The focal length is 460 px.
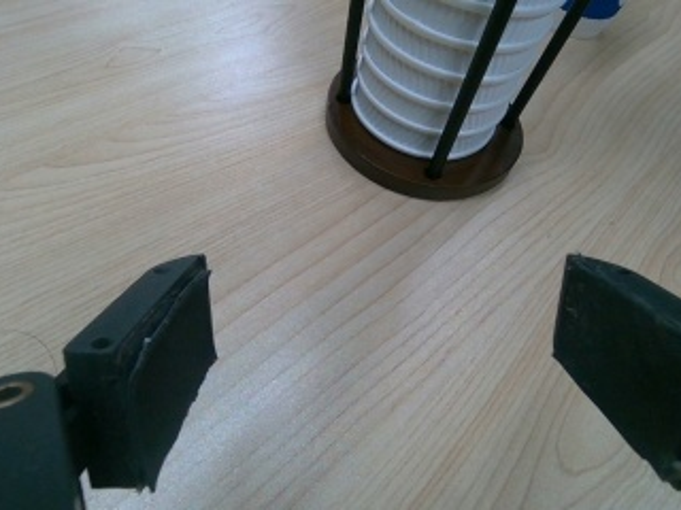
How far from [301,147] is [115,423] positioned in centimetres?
18.8

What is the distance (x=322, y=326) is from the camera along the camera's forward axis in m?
0.183

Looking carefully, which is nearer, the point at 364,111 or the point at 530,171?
the point at 364,111

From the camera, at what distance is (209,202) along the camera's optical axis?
0.680 ft

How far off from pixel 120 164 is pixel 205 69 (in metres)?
0.082

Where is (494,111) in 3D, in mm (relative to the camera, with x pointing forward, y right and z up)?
(217, 72, 67)

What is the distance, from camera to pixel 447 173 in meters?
0.225

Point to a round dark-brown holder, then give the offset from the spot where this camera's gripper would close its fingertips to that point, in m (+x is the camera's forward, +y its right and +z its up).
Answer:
(418, 164), offset (0.112, 0.030, 0.052)

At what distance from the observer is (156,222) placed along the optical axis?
0.197m

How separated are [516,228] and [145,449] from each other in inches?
7.91

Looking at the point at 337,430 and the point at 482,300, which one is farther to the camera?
the point at 482,300

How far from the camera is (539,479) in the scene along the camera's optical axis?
6.46 inches

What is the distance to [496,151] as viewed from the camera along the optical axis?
24.0 cm

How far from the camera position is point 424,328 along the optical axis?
0.190 m

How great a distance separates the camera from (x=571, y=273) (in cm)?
9.2

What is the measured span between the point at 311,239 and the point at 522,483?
0.124 m

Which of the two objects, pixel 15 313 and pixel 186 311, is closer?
pixel 186 311

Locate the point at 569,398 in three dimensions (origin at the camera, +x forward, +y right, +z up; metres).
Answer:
(0.182, 0.090, -0.057)
